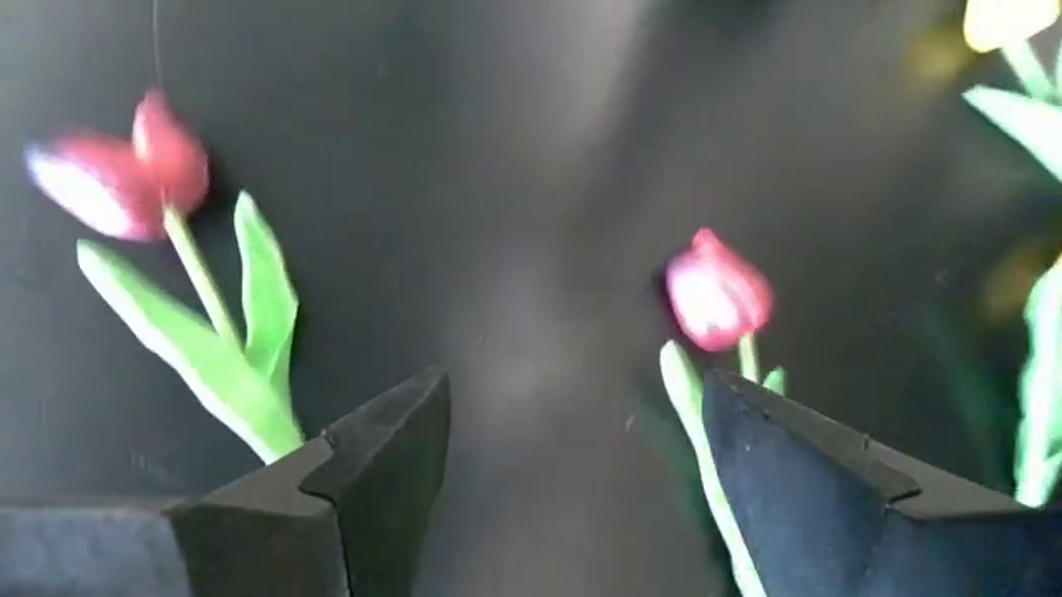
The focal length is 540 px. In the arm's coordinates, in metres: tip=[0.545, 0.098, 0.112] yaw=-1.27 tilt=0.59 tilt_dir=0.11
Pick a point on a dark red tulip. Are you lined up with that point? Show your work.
Dark red tulip: at (720, 297)
Where the gripper would land: (526, 413)
Offset right in the image ≈ 0.077 m
Offset up in the image ≈ 0.045 m
Image right, in the arm's axes = (cos(yaw), sin(yaw)) = (cos(-1.27), sin(-1.27)) = (0.296, -0.955)
Image up, in the arm's axes = (-sin(yaw), cos(yaw)) = (0.955, 0.296)
Move = offset right * image right + offset up * image up = 0.077 * (0.296, -0.955) + 0.045 * (0.955, 0.296) = (0.066, -0.060) m
Goal = tip + move = (0.545, 0.098) + (0.066, -0.060) = (0.611, 0.038) m
Length of the move = sqrt(0.066^2 + (-0.060)^2) = 0.089 m
Lined up (within 0.02 m)? 0.089 >= 0.02, so no
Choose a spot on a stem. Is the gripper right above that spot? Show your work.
Stem: at (183, 239)
Where the gripper would land: (526, 413)
Offset right in the image ≈ -0.134 m
Offset up in the image ≈ 0.065 m
Image right, in the arm's axes = (cos(yaw), sin(yaw)) = (cos(-1.27), sin(-1.27)) = (0.296, -0.955)
Image up, in the arm's axes = (-sin(yaw), cos(yaw)) = (0.955, 0.296)
Move = offset right * image right + offset up * image up = -0.134 * (0.296, -0.955) + 0.065 * (0.955, 0.296) = (0.022, 0.147) m
Goal = tip + move = (0.545, 0.098) + (0.022, 0.147) = (0.567, 0.245) m
Length of the move = sqrt(0.022^2 + 0.147^2) = 0.149 m
Lined up (within 0.02 m)? 0.149 >= 0.02, so no
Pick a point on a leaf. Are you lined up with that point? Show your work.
Leaf: at (238, 397)
Where the gripper would land: (526, 413)
Offset right in the image ≈ -0.103 m
Offset up in the image ≈ 0.005 m
Image right, in the arm's axes = (cos(yaw), sin(yaw)) = (cos(-1.27), sin(-1.27)) = (0.296, -0.955)
Image up, in the arm's axes = (-sin(yaw), cos(yaw)) = (0.955, 0.296)
Move = offset right * image right + offset up * image up = -0.103 * (0.296, -0.955) + 0.005 * (0.955, 0.296) = (-0.026, 0.100) m
Goal = tip + move = (0.545, 0.098) + (-0.026, 0.100) = (0.519, 0.198) m
Length of the move = sqrt((-0.026)^2 + 0.100^2) = 0.103 m
Lined up (within 0.02 m)? 0.103 >= 0.02, so no
